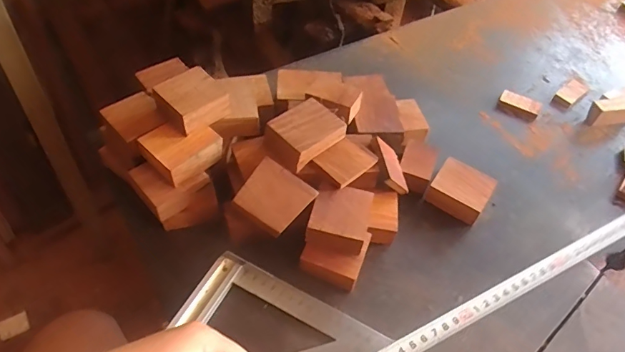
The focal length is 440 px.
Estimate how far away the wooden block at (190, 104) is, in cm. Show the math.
Endpoints: (168, 119), (226, 91)
Real size: about 6.4 cm
Size in the image = sqrt((226 - 168)^2 + (119 - 91)^2) = 64 px
Distance from the camera = focal length * real size / size in the image = 440 * 6.4 / 64 = 44.0 cm
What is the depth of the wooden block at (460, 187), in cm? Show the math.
Endpoints: (435, 176), (486, 205)
Real size: about 6.7 cm
Size in the image = sqrt((486 - 435)^2 + (205 - 176)^2) = 59 px
Distance from the camera = focal length * real size / size in the image = 440 * 6.7 / 59 = 50.0 cm
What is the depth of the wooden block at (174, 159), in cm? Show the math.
Endpoints: (152, 166), (213, 130)
Real size: about 7.1 cm
Size in the image = sqrt((213 - 152)^2 + (166 - 130)^2) = 71 px
Distance from the camera = focal length * real size / size in the image = 440 * 7.1 / 71 = 44.0 cm
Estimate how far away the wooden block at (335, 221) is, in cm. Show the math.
Endpoints: (349, 186), (334, 250)
Real size: about 6.4 cm
Size in the image = sqrt((349 - 334)^2 + (250 - 186)^2) = 66 px
Distance from the camera = focal length * real size / size in the image = 440 * 6.4 / 66 = 42.7 cm
